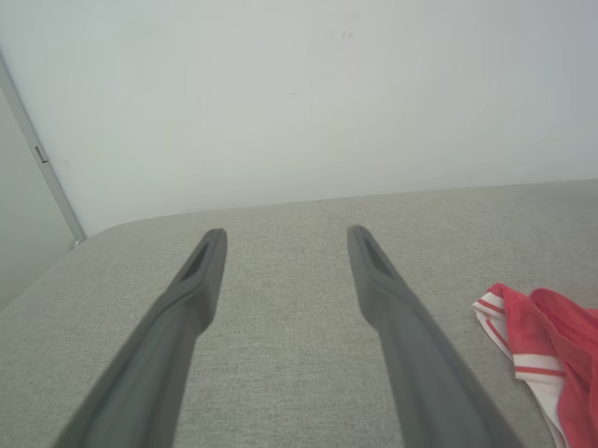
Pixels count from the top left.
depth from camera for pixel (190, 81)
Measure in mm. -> 596
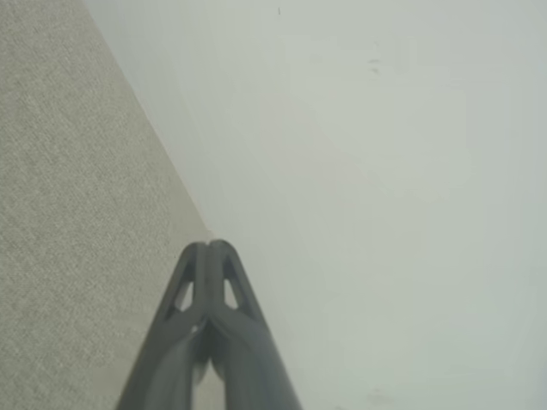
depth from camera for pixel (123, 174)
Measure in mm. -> 308
